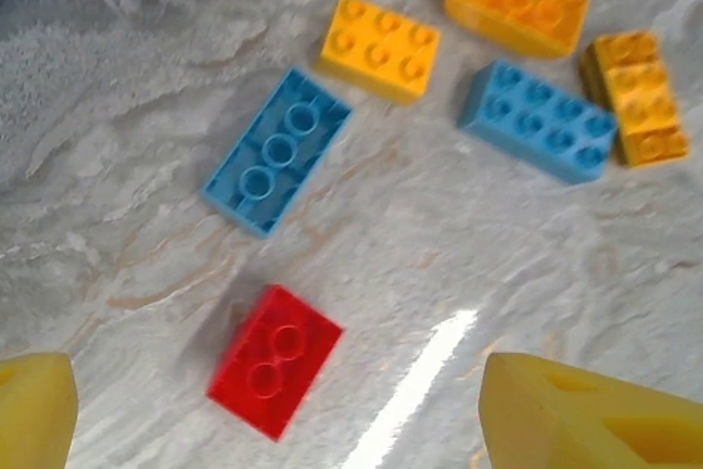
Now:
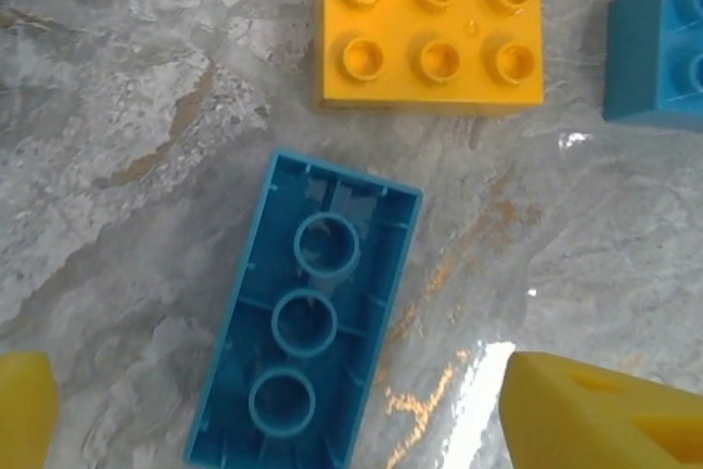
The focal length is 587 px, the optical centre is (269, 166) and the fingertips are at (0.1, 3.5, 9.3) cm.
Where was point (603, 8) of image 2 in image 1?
[470, 75]
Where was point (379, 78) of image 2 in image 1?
[349, 53]
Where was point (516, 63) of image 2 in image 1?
[415, 71]
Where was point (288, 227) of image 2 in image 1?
[284, 108]
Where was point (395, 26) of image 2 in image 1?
[364, 33]
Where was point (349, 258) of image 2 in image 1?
[310, 127]
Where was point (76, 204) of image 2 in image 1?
[175, 71]
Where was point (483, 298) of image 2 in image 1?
[368, 193]
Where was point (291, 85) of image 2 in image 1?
[303, 54]
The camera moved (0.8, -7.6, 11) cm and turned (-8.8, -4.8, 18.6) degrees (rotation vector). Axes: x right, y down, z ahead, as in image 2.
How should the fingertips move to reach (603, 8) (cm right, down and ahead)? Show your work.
In image 1: (470, 75)
Lens distortion: small
Corrected for the turn = (470, 75) rotated by (8.8, 4.8, -18.6) degrees = (478, -97)
Shift in x = 478 - 603 = -125 px
Pixels from centre = 478 - 269 = 209 px
Depth = (focal length * move right - pixels from centre * move ahead) / shift = (587 * 0.8 - 209 * 11) / (-125) = (469.6 - 2299) / (-125) = -1829.4 / (-125) = 14.6 cm
Right of the camera = (x - centre x) * depth / focal length = (603 - 269) * 14.6 / 587 = 8.3 cm
Down from the camera = (y - centre y) * depth / focal length = (8 - 166) * 14.6 / 587 = -3.9 cm
Offset = (right, down, depth) - fingertips = (8.3, -3.9, 14.6) - (0.1, 3.5, 9.3) = (8.2, -7.4, 5.3) cm
Would the fingertips close on that exact spot? no
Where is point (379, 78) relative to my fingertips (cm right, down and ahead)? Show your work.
In image 1: (349, 53)
Lens distortion: small
Corrected for the turn = (349, 53) rotated by (8.8, 4.8, -18.6) degrees = (346, -74)
Shift in y = -74 - 78 = -152 px
Pixels from centre = -74 - 166 = -240 px
Depth = (focal length * move down - pixels from centre * move ahead) / shift = (587 * (-7.6) - (-240) * 11) / (-152) = (-4461.2 - (-2640)) / (-152) = -1821.2 / (-152) = 12.0 cm
Right of the camera = (x - centre x) * depth / focal length = (379 - 269) * 12.0 / 587 = 2.2 cm
Down from the camera = (y - centre y) * depth / focal length = (78 - 166) * 12.0 / 587 = -1.8 cm
Offset = (right, down, depth) - fingertips = (2.2, -1.8, 12.0) - (0.1, 3.5, 9.3) = (2.1, -5.3, 2.7) cm
Would the fingertips close on that exact spot? no
